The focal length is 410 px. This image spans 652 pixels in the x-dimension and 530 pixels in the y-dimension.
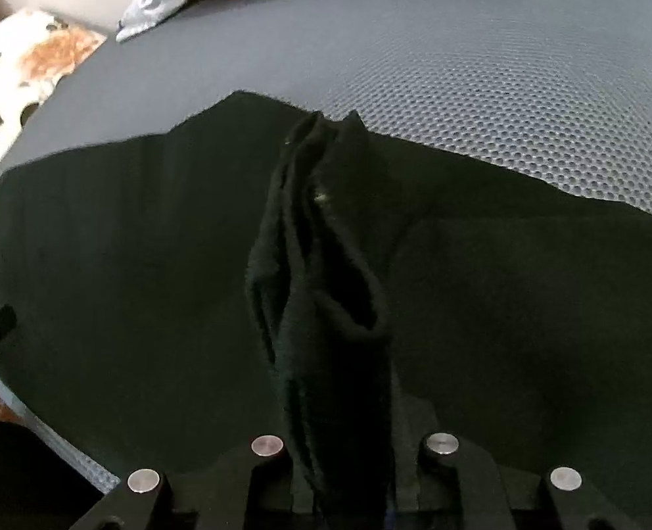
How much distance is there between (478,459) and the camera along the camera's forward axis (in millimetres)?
73

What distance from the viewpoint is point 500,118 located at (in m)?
0.206

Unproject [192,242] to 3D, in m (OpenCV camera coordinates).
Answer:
(-0.069, -0.012, 0.201)

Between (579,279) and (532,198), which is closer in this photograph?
(579,279)

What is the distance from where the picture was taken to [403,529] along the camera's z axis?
6.6 centimetres

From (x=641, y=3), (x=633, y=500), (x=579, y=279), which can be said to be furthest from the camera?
(x=641, y=3)

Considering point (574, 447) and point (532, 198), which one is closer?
point (574, 447)

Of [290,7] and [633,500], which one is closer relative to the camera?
[633,500]

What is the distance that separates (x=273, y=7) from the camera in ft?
1.307

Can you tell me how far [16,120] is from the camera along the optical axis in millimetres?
521

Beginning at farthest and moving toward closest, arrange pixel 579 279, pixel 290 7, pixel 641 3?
pixel 290 7 > pixel 641 3 > pixel 579 279

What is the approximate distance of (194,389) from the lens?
0.162 metres

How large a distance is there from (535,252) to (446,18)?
248 mm

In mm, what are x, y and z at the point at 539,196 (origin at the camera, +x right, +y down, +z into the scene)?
(91, -30, 155)

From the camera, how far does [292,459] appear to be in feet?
0.259

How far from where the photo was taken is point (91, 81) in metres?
0.490

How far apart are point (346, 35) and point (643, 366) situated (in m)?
0.322

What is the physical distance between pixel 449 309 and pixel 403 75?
0.183 metres

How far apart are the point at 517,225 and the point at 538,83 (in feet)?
0.432

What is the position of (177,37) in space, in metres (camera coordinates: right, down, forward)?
(-0.200, -0.296, 0.447)

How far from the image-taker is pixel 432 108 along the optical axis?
0.226m

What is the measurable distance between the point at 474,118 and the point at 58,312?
27.5cm

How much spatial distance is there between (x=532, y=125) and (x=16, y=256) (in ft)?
1.197
